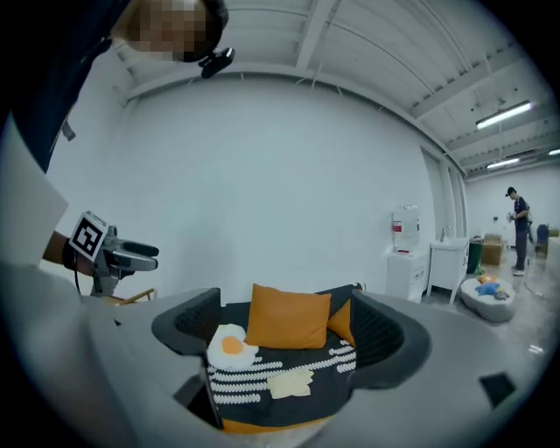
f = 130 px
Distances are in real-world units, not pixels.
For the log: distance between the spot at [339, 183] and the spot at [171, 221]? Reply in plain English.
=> Best guess: 1.378 m.
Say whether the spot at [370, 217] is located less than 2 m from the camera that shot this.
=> Yep.
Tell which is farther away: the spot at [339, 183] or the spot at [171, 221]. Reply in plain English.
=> I think the spot at [339, 183].
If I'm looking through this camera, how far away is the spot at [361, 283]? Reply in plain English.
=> It's roughly 1.083 m from the lens.
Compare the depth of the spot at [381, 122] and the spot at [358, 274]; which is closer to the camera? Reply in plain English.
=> The spot at [358, 274] is the nearer one.
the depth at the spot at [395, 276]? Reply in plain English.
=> 1.053 m from the camera.
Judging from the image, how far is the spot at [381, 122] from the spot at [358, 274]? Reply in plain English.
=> Roughly 1.958 m in a straight line.
